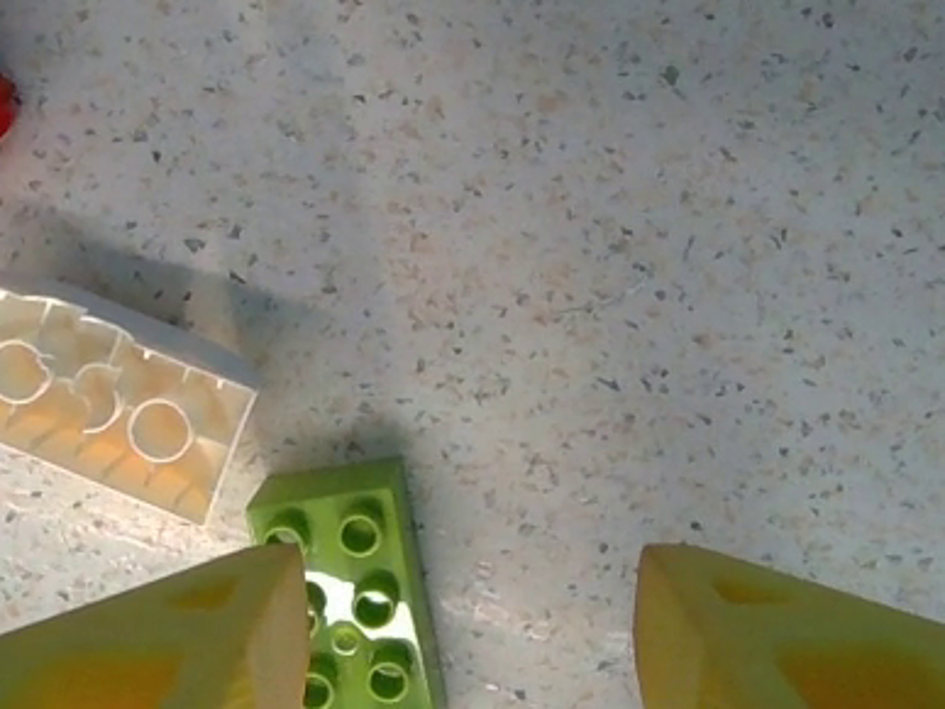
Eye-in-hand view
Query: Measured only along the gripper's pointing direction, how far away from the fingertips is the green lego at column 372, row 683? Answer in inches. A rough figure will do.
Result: 3
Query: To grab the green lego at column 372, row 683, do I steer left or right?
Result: left
